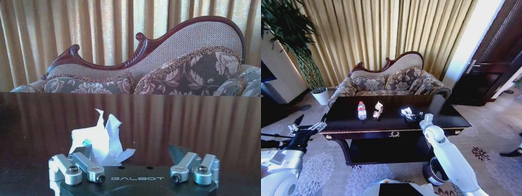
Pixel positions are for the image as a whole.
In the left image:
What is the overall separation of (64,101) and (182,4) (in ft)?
6.31

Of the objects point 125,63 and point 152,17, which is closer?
point 125,63

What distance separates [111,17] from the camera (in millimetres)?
2044

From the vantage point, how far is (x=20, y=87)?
1459mm

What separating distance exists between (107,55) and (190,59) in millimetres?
1099

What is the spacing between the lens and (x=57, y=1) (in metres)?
2.07

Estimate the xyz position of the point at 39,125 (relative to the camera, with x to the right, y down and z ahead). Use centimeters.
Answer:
(-15.7, 4.8, 32.3)

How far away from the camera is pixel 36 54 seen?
7.452ft

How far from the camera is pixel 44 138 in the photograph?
0.28 m

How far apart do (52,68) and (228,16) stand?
1.77m

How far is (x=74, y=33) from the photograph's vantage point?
2152mm

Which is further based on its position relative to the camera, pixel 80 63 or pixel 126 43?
pixel 126 43

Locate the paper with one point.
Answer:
(99,139)

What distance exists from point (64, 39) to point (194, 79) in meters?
1.56

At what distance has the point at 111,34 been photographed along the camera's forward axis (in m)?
2.09

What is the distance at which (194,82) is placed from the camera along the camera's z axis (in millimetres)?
1329

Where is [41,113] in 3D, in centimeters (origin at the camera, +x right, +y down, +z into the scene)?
(-17.5, 3.1, 37.1)
